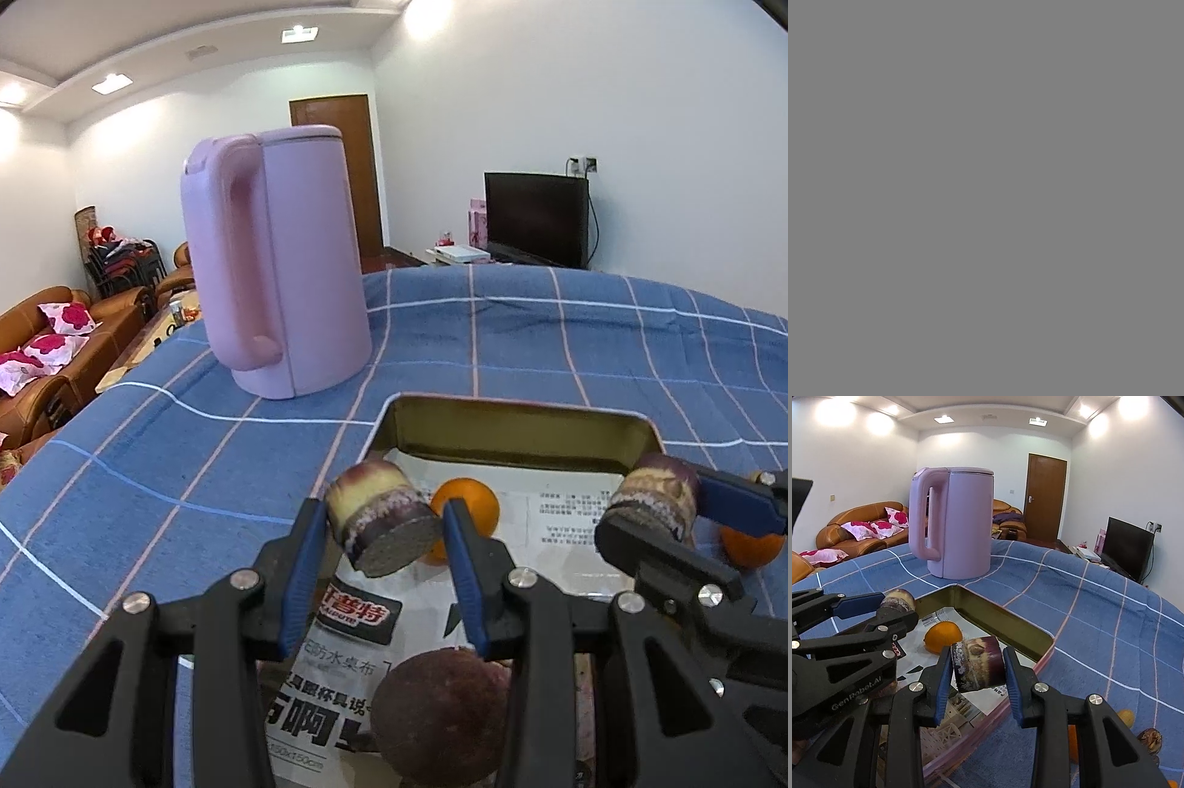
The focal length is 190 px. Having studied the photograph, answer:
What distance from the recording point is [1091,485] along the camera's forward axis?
2.270 m

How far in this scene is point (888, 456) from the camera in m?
2.459

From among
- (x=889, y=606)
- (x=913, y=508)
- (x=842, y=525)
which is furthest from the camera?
(x=842, y=525)

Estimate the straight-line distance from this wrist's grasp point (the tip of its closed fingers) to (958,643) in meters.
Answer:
0.025

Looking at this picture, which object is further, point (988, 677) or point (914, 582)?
point (914, 582)

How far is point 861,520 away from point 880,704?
2.824m

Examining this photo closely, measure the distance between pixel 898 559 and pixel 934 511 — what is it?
148mm

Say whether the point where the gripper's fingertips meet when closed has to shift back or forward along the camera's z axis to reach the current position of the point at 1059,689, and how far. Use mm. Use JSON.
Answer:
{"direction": "forward", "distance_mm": 35}

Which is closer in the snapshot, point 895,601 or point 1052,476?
point 895,601

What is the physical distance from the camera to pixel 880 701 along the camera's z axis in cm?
6.1

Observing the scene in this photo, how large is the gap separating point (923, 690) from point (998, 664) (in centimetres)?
4.5

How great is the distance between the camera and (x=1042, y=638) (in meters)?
0.174

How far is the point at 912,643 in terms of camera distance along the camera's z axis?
19.5cm

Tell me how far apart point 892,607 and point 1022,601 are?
0.208 metres

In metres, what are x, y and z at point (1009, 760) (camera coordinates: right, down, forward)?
(0.019, 0.130, 0.098)

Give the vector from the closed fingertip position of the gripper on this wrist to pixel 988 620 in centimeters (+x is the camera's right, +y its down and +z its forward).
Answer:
(0.7, -1.0, 9.8)

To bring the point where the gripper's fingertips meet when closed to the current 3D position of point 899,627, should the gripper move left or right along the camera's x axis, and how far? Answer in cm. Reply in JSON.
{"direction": "left", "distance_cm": 5.9}

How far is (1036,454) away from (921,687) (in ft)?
14.963

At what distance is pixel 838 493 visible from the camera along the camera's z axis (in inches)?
68.05

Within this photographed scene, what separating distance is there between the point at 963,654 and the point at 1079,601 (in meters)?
0.268

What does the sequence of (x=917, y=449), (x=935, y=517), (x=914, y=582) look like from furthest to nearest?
(x=917, y=449) → (x=914, y=582) → (x=935, y=517)

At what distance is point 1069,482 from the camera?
11.085 ft

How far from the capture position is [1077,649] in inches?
8.37

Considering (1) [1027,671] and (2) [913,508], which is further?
(2) [913,508]

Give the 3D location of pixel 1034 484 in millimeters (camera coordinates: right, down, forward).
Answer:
(1083, -2426, 3552)

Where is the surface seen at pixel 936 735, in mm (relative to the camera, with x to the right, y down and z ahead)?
(-40, 115, 111)

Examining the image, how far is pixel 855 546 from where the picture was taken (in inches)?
59.60
